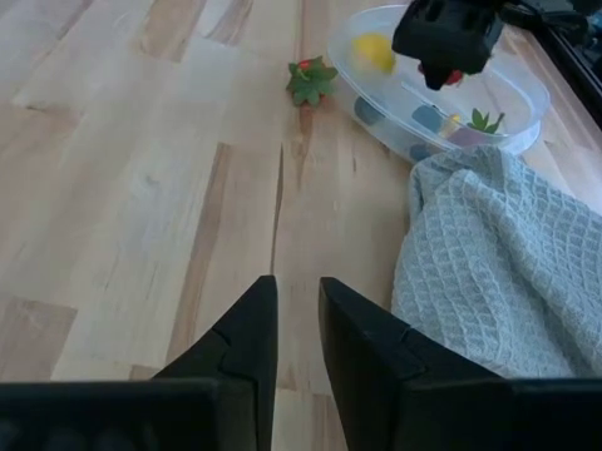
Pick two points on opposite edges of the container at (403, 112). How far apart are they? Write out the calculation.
True size: about 16.5 cm
Opposite edges: (328, 45), (532, 142)
Apparent size = sqrt((532 - 328)^2 + (142 - 45)^2) = 226 px
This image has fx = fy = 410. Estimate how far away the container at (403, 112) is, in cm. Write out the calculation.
Depth = focal length * true size / apparent size = 410 * 16.5 / 226 = 29.9 cm
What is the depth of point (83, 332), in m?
0.180
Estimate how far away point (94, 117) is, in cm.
26.0
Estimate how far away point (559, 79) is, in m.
0.507
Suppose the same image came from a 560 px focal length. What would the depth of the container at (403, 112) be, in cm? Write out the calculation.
Depth = focal length * true size / apparent size = 560 * 16.5 / 226 = 40.9 cm
